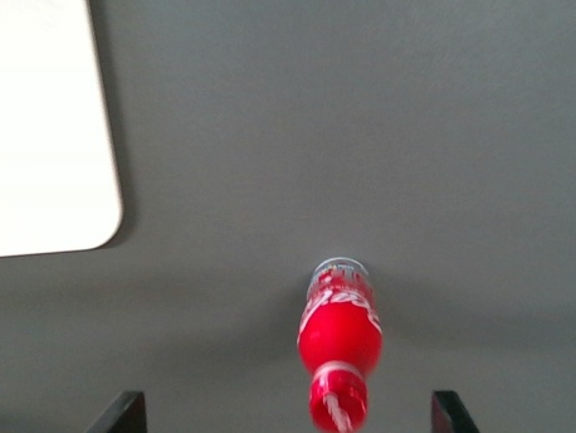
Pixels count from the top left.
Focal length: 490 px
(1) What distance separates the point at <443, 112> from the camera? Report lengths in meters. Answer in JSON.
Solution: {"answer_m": 0.359}
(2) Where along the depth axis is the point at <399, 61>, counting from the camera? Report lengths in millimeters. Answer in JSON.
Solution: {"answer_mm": 355}
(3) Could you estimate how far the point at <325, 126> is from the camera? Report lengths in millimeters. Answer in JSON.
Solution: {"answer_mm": 368}
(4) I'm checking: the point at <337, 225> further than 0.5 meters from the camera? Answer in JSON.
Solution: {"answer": false}
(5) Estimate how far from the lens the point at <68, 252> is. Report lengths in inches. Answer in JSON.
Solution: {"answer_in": 15.8}
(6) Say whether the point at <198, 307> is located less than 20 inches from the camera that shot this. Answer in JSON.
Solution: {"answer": true}
